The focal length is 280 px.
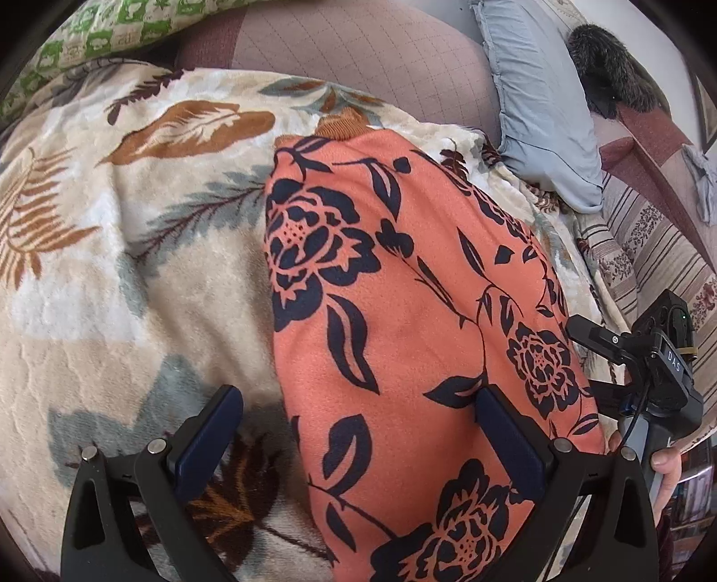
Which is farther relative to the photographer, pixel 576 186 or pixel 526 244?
pixel 576 186

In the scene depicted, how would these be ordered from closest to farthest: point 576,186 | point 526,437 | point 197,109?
1. point 526,437
2. point 197,109
3. point 576,186

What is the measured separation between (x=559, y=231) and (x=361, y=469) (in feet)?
1.76

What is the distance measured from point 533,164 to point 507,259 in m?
0.29

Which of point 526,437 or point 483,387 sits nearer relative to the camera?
point 526,437

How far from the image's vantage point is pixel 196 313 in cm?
12.1

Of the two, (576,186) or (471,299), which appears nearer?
(471,299)

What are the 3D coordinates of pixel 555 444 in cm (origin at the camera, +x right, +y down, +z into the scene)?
(6.1, 4.6, 5.9)

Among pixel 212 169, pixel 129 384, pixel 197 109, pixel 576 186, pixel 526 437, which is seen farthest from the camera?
pixel 576 186

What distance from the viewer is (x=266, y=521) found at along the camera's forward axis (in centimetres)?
8.4

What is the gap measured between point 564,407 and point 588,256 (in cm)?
46.1

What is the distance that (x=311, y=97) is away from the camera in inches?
10.41

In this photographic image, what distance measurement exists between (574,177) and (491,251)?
15.59 inches

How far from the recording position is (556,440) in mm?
60

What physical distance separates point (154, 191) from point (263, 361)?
0.462 feet

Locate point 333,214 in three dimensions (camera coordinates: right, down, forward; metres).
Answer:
(-0.010, -0.031, 0.110)

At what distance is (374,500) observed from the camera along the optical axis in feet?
0.23

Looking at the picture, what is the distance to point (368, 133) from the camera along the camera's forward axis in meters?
0.14

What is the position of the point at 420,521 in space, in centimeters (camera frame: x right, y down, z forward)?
(2.3, 8.2, 7.1)

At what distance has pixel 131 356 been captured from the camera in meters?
0.10

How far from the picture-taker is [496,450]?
0.259 feet

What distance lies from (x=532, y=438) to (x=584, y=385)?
0.14 metres

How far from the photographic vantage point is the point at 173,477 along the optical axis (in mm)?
50
